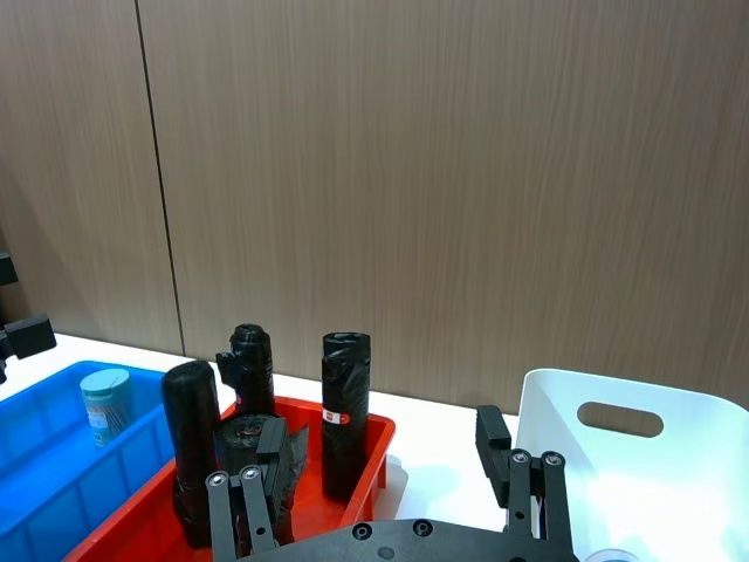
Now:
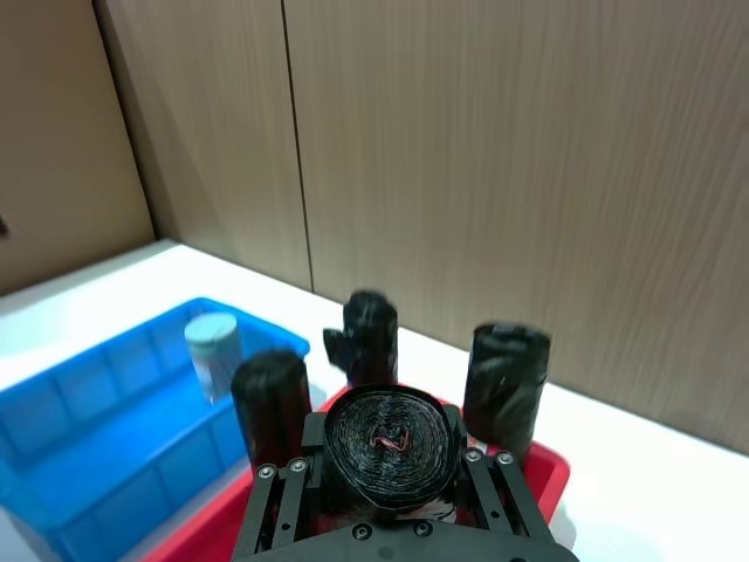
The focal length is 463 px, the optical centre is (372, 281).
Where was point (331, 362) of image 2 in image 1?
[223, 381]
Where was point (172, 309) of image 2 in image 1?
[56, 373]
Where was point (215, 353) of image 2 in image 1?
[113, 398]
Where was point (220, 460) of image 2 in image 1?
[127, 486]
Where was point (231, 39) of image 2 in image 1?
[103, 144]
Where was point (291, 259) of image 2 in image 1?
[161, 328]
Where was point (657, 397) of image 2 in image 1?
[453, 386]
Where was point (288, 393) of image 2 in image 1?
[204, 385]
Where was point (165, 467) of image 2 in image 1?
[84, 487]
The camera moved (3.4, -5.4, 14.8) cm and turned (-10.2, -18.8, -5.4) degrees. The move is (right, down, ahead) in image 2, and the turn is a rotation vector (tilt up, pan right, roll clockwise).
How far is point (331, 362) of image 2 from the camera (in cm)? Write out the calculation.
Same point in image 1: (223, 381)
Lens distortion: small
With the camera's turn undone = (223, 381) rotated by (10.2, 18.8, 5.4) degrees = (377, 287)
Disparity in y = 287 − 362 = -75 px
Pixels from centre = 287 − 281 = 6 px
Depth = (focal length × move down − pixels from centre × move ahead) ÷ disparity = (463 × (-5.4) − 6 × 14.8) ÷ (-75) = (-2500.2 − 88.8) ÷ (-75) = -2589 ÷ (-75) = 34.5 cm
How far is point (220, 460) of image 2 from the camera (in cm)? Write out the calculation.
Same point in image 1: (127, 486)
Lens distortion: small
With the camera's turn undone = (127, 486) rotated by (10.2, 18.8, 5.4) degrees = (294, 364)
Disparity in y = 364 − 460 = -96 px
Pixels from centre = 364 − 281 = 83 px
Depth = (focal length × move down − pixels from centre × move ahead) ÷ disparity = (463 × (-5.4) − 83 × 14.8) ÷ (-96) = (-2500.2 − 1228.4) ÷ (-96) = -3728.6 ÷ (-96) = 38.8 cm
